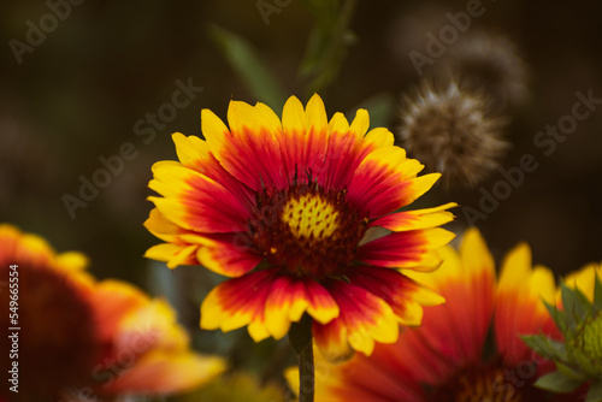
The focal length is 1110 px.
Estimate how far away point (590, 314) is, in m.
0.218
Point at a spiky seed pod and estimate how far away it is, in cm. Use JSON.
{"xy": [453, 134], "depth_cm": 26.2}
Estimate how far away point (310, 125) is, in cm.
21.6
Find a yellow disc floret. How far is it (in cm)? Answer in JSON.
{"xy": [311, 217], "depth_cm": 21.5}
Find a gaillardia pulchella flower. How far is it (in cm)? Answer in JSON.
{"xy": [300, 223], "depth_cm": 21.4}
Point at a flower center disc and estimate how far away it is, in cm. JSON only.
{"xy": [307, 230], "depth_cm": 21.3}
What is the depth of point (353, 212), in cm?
22.0
